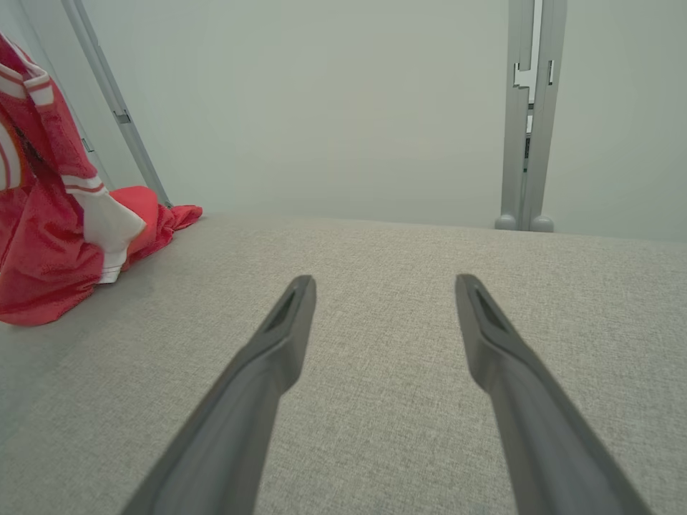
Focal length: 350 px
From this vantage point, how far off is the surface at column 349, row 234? The depth is 0.415 meters.
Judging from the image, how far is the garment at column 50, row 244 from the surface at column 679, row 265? Somewhere around 0.569 meters.
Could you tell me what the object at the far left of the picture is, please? A crumpled red and white garment
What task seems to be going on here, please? The gripper may be about to handle the fabric, but it isn't holding anything yet.
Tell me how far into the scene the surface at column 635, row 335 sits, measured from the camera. It's 0.210 meters away.
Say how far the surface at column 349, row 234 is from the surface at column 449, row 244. Around 0.119 meters.
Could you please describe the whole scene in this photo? Two grey gripper fingers reach in from the bottom of the picture over a flat, grey-beige textured surface. A crumpled red and white piece of fabric lies at the left edge. Pale panels with grey metal posts stand behind the surface.
